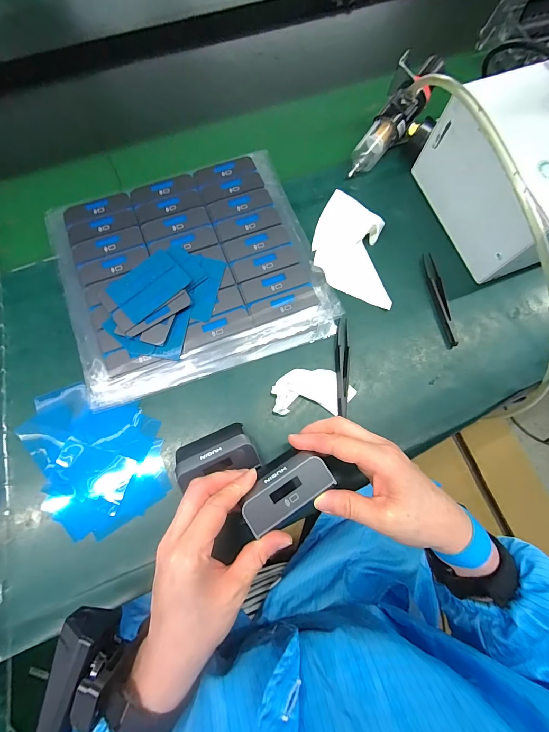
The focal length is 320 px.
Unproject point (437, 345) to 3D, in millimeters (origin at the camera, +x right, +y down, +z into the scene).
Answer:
(179, -23, 349)

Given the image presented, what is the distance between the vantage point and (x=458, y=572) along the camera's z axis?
0.826 ft

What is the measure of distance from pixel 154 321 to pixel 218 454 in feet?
0.472

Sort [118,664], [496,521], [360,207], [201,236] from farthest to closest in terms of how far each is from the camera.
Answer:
[496,521] > [360,207] > [201,236] > [118,664]

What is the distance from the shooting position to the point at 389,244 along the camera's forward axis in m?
0.379

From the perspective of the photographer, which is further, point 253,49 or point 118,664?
point 253,49

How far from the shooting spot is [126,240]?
1.133ft

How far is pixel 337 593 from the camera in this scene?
0.369 meters

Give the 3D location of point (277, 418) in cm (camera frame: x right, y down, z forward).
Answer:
(0.3, 5.3, 32.1)

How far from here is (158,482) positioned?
305mm

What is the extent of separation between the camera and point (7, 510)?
0.964ft

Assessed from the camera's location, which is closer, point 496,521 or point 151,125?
point 151,125

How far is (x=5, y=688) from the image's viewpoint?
0.258 m

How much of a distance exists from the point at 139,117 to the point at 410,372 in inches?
20.81

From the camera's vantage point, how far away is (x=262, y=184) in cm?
37.3

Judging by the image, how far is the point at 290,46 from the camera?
1.567ft

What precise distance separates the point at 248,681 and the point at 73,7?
1.034m

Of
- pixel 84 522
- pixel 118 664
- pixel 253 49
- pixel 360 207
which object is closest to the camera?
pixel 118 664

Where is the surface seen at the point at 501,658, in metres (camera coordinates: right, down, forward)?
(0.169, 0.218, 0.237)

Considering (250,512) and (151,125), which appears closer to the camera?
(250,512)

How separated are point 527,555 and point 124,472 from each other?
1.151 feet

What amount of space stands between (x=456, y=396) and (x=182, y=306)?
0.994 feet

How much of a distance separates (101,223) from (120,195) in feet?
0.142
